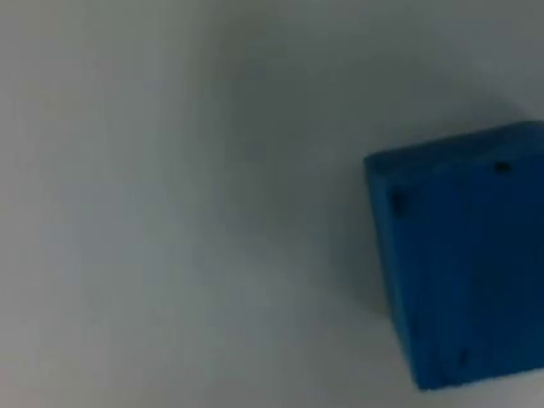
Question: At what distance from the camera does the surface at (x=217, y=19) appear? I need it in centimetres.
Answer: 21.5 cm

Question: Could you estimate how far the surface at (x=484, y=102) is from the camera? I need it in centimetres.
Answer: 21.5 cm

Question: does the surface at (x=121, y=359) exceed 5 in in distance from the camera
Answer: Yes

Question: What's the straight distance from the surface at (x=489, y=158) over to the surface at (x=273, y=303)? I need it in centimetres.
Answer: 8.2 cm

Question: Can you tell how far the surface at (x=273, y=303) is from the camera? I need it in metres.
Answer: 0.224 m

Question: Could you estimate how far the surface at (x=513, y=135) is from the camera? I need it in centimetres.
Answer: 19.4 cm

